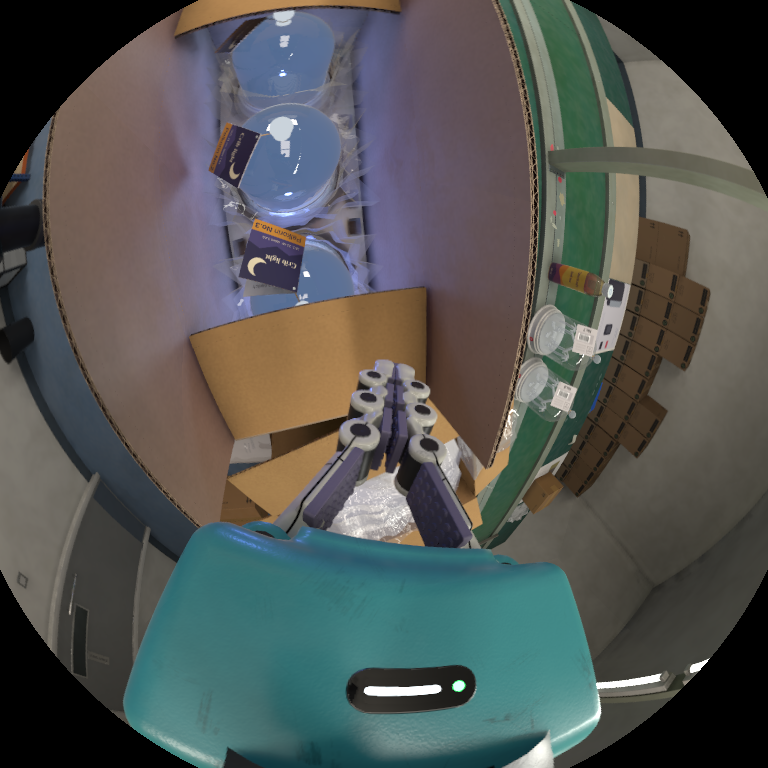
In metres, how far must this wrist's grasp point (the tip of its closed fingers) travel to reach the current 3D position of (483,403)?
0.093

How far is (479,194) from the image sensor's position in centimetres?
13.1

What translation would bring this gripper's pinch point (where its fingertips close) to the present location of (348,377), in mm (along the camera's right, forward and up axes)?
(-41, 118, 10)

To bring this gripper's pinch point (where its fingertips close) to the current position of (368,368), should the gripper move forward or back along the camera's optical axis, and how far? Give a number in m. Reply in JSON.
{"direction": "forward", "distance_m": 0.120}

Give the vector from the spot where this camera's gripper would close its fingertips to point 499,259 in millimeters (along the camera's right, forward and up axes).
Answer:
(70, -11, 83)

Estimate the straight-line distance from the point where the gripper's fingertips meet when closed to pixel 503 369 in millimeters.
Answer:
82

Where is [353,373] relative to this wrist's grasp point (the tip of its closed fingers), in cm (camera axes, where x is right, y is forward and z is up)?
(-3.6, 11.8, 1.5)

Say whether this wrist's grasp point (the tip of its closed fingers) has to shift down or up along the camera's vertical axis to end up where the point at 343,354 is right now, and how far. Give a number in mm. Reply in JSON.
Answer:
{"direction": "up", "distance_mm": 33}

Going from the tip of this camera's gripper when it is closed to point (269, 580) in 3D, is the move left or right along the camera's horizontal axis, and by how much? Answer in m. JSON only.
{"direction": "left", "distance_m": 0.021}

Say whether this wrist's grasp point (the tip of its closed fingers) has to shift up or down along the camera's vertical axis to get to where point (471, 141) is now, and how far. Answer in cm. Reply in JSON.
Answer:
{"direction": "up", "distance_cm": 16.9}

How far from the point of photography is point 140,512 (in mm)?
1435

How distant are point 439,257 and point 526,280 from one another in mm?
102

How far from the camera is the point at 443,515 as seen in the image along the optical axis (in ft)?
0.226

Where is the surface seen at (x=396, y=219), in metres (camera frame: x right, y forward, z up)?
(0.015, 0.265, 0.198)

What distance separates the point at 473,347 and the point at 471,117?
0.590 feet

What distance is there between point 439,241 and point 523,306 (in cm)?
10.7

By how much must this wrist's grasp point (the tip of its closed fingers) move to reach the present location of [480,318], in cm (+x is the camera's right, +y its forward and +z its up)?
(6.8, 2.7, 5.2)

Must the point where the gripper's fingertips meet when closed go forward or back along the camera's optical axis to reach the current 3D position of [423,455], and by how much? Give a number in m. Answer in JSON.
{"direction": "back", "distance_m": 0.062}

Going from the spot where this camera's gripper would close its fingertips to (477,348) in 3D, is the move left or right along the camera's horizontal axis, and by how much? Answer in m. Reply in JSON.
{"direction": "right", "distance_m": 0.069}

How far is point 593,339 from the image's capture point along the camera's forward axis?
50.0 centimetres
